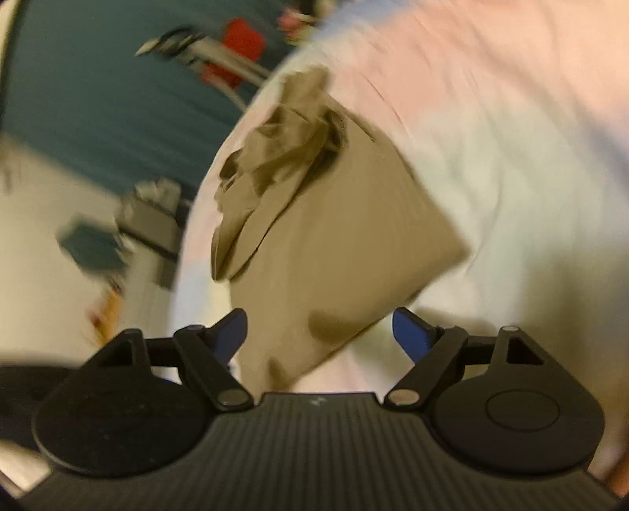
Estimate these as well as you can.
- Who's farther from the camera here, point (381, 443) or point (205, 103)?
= point (205, 103)
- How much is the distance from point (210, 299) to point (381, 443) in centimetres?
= 42.6
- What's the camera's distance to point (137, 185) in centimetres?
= 179.6
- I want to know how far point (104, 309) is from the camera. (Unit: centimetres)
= 118.1
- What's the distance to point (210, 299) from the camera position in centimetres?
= 42.8
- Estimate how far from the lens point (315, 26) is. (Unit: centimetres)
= 104.8
